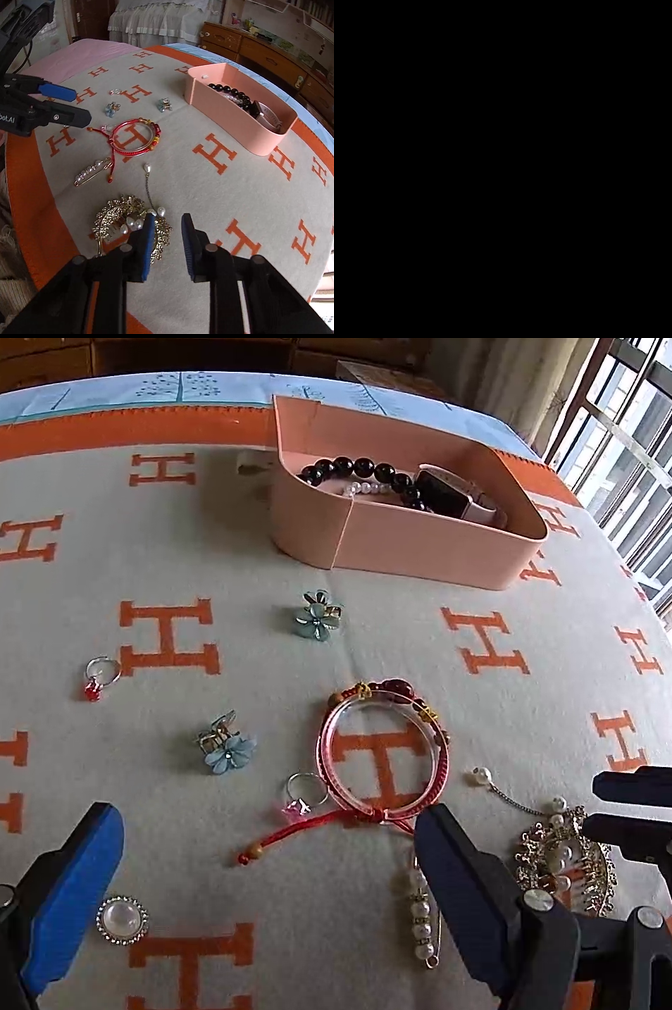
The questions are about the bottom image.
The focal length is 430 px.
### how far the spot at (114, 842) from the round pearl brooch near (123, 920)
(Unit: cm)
5.3

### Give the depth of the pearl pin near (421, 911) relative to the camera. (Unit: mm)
148

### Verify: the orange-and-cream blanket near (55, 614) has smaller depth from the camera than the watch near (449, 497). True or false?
True.

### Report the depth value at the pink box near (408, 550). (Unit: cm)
23.3

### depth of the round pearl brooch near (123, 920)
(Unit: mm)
122

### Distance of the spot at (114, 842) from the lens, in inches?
3.8

